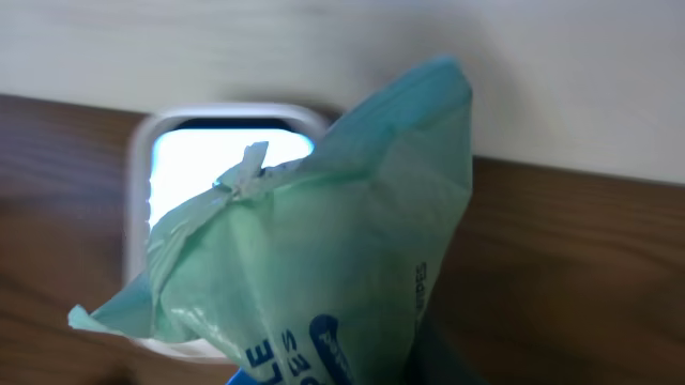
If I'm looking through this camera, how far away is pixel [70, 150], in cm?
24.9
Say the depth of pixel [39, 153]. I need it in cm.
24.8
Distance of pixel [84, 159] from camera < 40 centimeters? (yes/no)
Yes.
what depth is pixel [624, 266] at
I need it in cm.
22.0
What's the camera depth reading for pixel [499, 209], in cm?
23.5
Give me the depth of pixel [656, 216]. I need it in cm.
23.5
What depth would a depth sensor at the camera report for pixel [480, 342], in cm?
19.9
